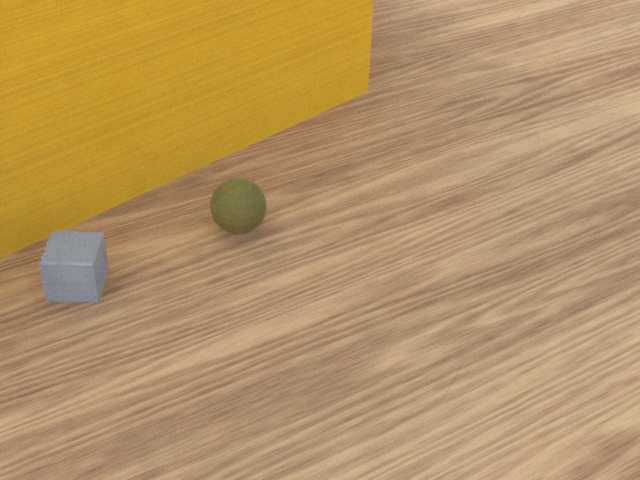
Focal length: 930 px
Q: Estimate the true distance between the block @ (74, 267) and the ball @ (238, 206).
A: 11.8cm
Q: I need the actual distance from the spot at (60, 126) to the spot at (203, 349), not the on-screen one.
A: 18.1cm
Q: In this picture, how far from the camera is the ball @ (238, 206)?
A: 63.6cm
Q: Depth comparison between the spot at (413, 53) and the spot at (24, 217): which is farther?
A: the spot at (413, 53)
